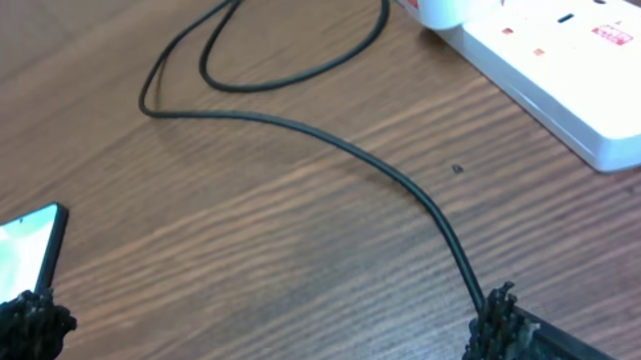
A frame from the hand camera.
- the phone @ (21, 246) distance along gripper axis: 17.4 centimeters
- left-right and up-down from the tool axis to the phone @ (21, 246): left 17.5 centimeters; down 10.8 centimeters
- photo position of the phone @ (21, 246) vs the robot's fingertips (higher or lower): higher
